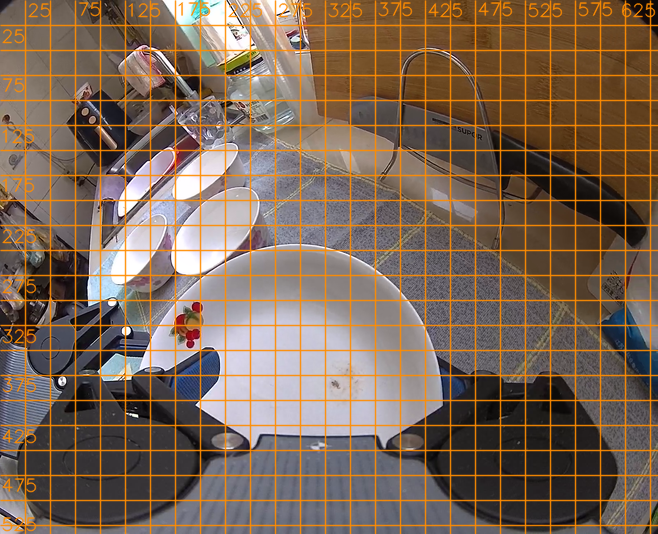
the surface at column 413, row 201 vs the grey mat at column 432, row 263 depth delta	4.1 cm
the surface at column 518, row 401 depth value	7.4 cm
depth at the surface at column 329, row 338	15.4 cm
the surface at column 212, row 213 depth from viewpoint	32.8 cm
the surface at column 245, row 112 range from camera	45.7 cm
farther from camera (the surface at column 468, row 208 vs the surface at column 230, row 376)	the surface at column 468, row 208
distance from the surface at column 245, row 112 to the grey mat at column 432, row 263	41.1 cm
